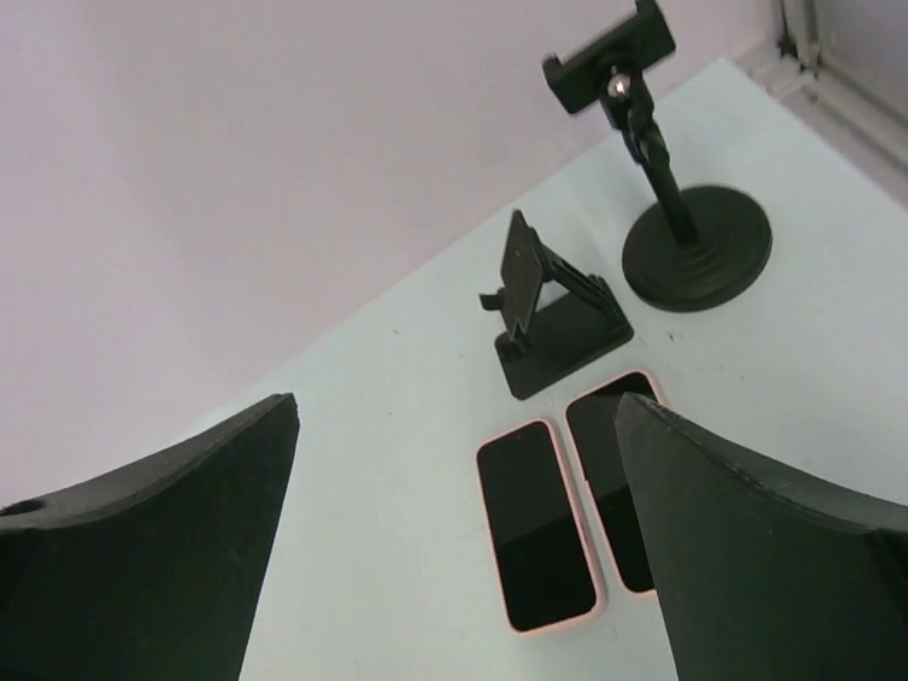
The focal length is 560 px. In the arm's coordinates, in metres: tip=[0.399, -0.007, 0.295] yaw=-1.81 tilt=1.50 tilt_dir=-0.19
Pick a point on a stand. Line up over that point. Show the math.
Stand: at (701, 244)
Spot straight below the gripper: (718, 579)
Error right in the picture ≈ 0.053 m (measured parallel to the ground, though from here the point appears left of the landing spot)
Error up in the picture ≈ 0.229 m
Picture right, in the arm's axes = (cos(yaw), sin(yaw)) = (cos(-1.81), sin(-1.81)) = (-0.237, -0.972)
Picture up, in the arm's axes = (-sin(yaw), cos(yaw)) = (0.972, -0.237)
Move = error right * picture right + error up * picture up = 0.053 * (-0.237, -0.972) + 0.229 * (0.972, -0.237) = (0.210, -0.106) m
Goal = tip + move = (0.399, -0.007) + (0.210, -0.106) = (0.609, -0.113) m
Distance to move = sqrt(0.210^2 + (-0.106)^2) = 0.235 m
Lined up before the move (within 0.02 m)? 0.235 >= 0.02, so no
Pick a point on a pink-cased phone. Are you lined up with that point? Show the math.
Pink-cased phone: at (569, 483)
Spot straight below the gripper: (718, 579)
Error right in the picture ≈ -0.084 m
Error up in the picture ≈ 0.075 m
Picture right, in the arm's axes = (cos(yaw), sin(yaw)) = (cos(-1.81), sin(-1.81)) = (-0.237, -0.972)
Picture up, in the arm's axes = (-sin(yaw), cos(yaw)) = (0.972, -0.237)
Move = error right * picture right + error up * picture up = -0.084 * (-0.237, -0.972) + 0.075 * (0.972, -0.237) = (0.093, 0.064) m
Goal = tip + move = (0.399, -0.007) + (0.093, 0.064) = (0.492, 0.057) m
Distance to move = sqrt(0.093^2 + 0.064^2) = 0.113 m
Lined up (within 0.02 m)? 0.113 >= 0.02, so no
